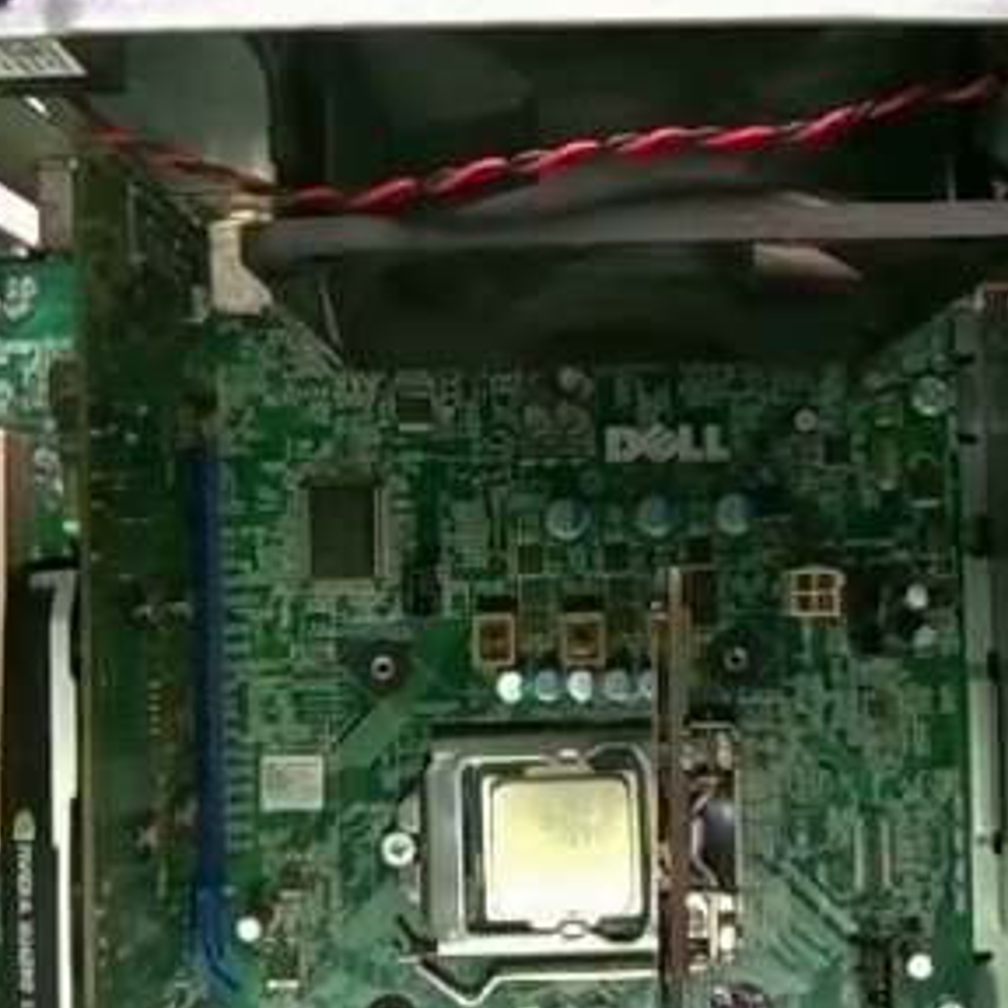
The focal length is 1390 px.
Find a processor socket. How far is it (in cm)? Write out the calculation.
Location: (537, 817)
Opposite edges: (539, 733), (539, 960)
Size in the image = 960 - 733 = 227 px
Real size: about 4.7 cm
Distance = focal length * real size / size in the image = 1390 * 4.7 / 227 = 28.8 cm
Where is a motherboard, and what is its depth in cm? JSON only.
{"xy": [250, 859], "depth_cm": 29.4}
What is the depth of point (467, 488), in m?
0.297
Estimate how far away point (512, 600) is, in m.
0.295
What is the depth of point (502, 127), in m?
0.157
